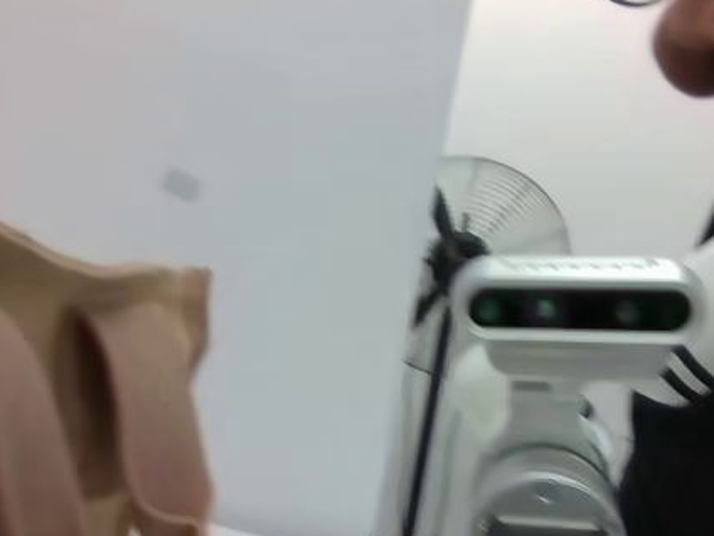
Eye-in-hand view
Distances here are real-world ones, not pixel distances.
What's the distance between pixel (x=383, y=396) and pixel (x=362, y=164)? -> 19.1 centimetres.
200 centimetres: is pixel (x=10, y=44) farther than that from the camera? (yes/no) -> No.
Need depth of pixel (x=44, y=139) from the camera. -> 84.4 centimetres.
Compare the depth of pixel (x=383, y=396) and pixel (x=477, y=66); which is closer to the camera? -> Pixel (x=383, y=396).
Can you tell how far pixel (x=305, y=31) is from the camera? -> 82.7 centimetres.
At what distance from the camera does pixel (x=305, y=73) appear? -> 82.9 centimetres.
